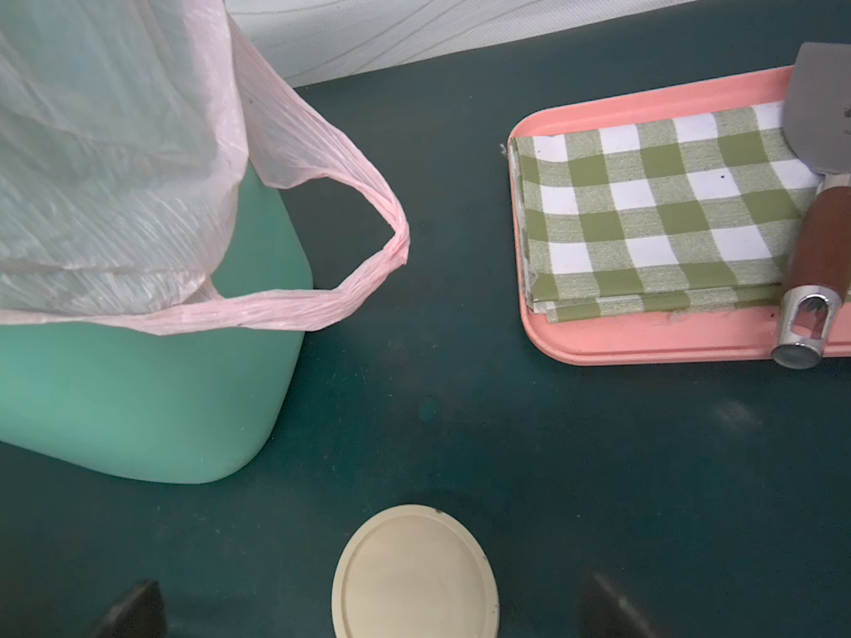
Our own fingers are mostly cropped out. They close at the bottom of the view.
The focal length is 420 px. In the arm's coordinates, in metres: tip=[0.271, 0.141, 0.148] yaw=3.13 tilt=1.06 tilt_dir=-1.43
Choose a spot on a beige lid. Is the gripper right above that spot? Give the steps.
Beige lid: pixel (414, 607)
Where the gripper would land: (437, 631)
Error right in the picture ≈ -0.010 m
Error up in the picture ≈ 0.009 m
Picture right, in the arm's axes = (cos(yaw), sin(yaw)) = (cos(3.13), sin(3.13)) = (-1.000, 0.012)
Picture up, in the arm's axes = (-sin(yaw), cos(yaw)) = (-0.012, -1.000)
Move = error right · picture right + error up · picture up = -0.010 · (-1.000, 0.012) + 0.009 · (-0.012, -1.000) = (0.010, -0.009) m
Target = tip + move = (0.271, 0.141) + (0.010, -0.009) = (0.281, 0.132) m
Length of the move = √(0.010² + (-0.009)²) = 0.013 m
Lined up (within 0.02 m)? 0.013 < 0.02, so yes
